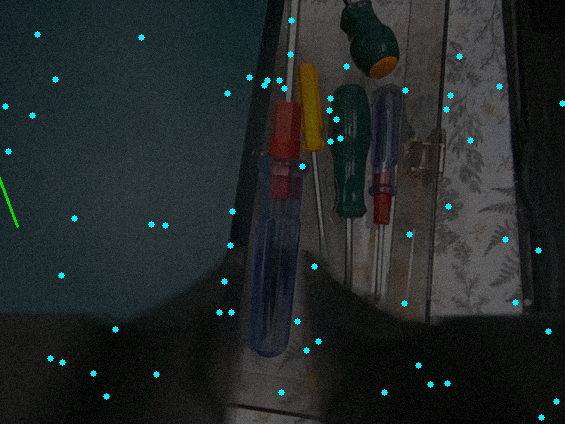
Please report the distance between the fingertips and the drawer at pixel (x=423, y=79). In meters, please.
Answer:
0.316 m
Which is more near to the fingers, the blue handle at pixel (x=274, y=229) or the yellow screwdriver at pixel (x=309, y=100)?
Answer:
The blue handle
